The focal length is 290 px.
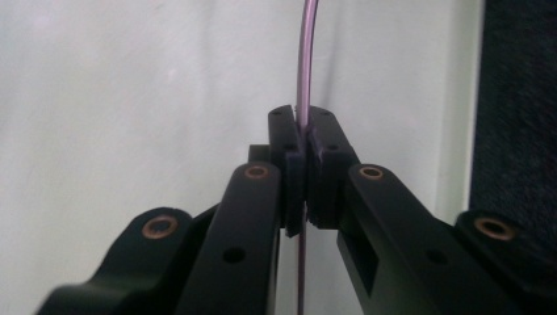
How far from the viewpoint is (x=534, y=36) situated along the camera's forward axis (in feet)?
0.55

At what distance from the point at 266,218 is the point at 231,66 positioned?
0.11m

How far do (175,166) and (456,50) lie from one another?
0.563 ft

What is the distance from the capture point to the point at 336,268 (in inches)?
5.77

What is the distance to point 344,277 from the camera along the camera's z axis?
0.480 ft

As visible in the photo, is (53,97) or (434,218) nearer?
(434,218)

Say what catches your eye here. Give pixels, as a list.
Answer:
- thin handle [302, 79]

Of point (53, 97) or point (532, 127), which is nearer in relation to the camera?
point (53, 97)

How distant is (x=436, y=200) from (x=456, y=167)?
0.067 feet

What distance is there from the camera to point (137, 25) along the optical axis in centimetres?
15.3

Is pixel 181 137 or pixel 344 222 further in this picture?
pixel 181 137

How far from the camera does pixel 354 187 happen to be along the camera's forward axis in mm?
76

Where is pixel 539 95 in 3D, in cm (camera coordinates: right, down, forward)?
(15.1, -3.6, 16.4)

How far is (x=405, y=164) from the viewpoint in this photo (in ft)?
0.51

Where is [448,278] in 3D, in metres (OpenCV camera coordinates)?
(0.030, 0.021, 0.050)

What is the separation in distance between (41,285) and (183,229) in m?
0.12

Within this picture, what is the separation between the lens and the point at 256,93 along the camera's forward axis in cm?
15.5

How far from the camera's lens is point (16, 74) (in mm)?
144
